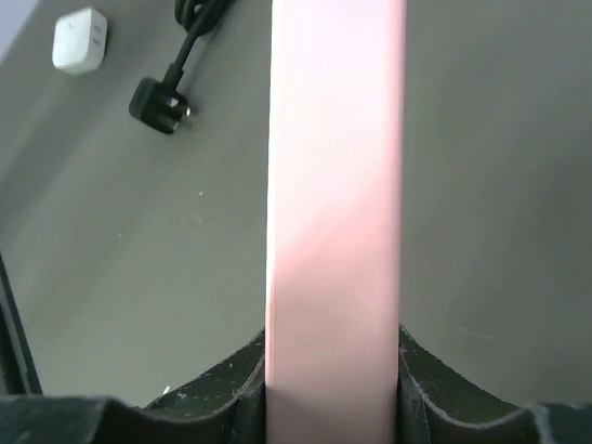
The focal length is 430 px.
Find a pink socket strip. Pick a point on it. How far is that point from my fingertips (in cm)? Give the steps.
Where the fingertips would meet: pixel (335, 321), depth ~ 14.9 cm
Pink socket strip: pixel (338, 49), depth ~ 8.3 cm
Ahead = object depth - fingertip depth = 8.3 - 14.9 = -6.6 cm
Right of the fingertips ~ 0.2 cm
Down from the fingertips ~ -6.2 cm
Distance = sqrt(ahead**2 + right**2 + down**2) = sqrt((-6.6)**2 + 0.2**2 + (-6.2)**2) = 9.1 cm
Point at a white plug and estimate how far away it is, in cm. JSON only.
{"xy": [80, 29], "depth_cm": 41.6}
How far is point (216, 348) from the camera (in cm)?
27.9
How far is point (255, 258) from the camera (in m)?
0.280
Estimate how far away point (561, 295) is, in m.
0.192
